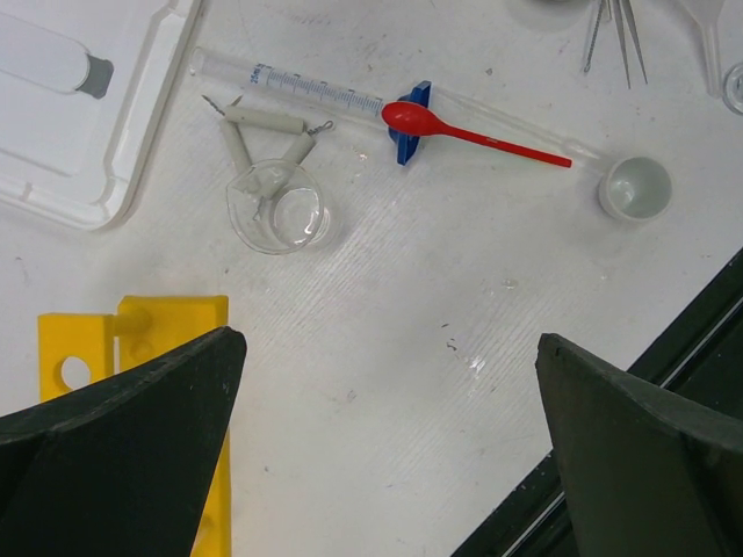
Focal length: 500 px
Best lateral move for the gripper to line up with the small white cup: right.
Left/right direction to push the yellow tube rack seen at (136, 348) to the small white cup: right.
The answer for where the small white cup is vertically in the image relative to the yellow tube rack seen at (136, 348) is up.
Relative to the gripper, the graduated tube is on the left.
